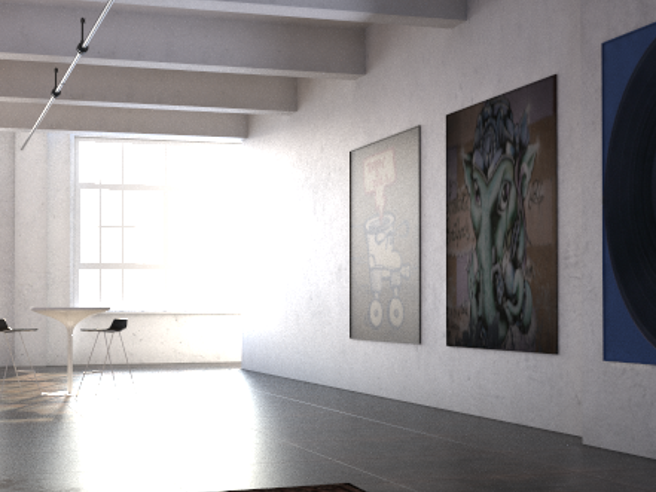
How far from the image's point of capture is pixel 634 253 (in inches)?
324

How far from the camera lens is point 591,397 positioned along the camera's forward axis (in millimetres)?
8779

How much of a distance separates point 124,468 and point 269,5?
4752 mm

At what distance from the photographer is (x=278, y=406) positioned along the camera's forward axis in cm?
1250

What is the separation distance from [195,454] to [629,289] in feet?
9.78

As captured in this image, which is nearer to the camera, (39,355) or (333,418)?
(333,418)

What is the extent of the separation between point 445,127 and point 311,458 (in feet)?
15.5

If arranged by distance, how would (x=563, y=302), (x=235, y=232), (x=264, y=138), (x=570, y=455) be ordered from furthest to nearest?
1. (x=235, y=232)
2. (x=264, y=138)
3. (x=563, y=302)
4. (x=570, y=455)

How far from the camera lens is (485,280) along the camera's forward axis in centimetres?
1111

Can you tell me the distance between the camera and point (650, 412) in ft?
26.3

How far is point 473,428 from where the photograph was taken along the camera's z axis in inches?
396

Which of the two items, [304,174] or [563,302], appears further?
[304,174]

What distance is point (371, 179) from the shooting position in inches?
557

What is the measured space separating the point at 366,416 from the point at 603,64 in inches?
157

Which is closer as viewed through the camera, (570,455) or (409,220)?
(570,455)

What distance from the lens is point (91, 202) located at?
2226 cm

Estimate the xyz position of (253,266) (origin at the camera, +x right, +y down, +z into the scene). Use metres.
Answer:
(-1.08, 0.31, 19.45)

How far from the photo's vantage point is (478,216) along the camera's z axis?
37.0 ft

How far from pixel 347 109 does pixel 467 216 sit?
12.8 ft

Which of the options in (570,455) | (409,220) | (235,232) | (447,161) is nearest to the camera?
(570,455)

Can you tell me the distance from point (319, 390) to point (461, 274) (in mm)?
3755

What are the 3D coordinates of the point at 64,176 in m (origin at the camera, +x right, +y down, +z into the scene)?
(-4.26, -1.13, 21.87)

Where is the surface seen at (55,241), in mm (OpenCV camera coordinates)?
(-4390, -65, 21781)
